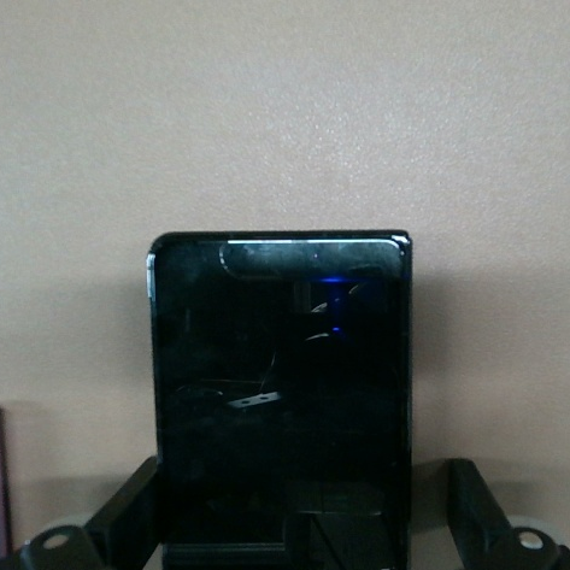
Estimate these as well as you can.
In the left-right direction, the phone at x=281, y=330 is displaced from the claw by 0.5 centimetres to the left.
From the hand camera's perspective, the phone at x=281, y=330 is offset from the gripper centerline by 5.7 centimetres up.
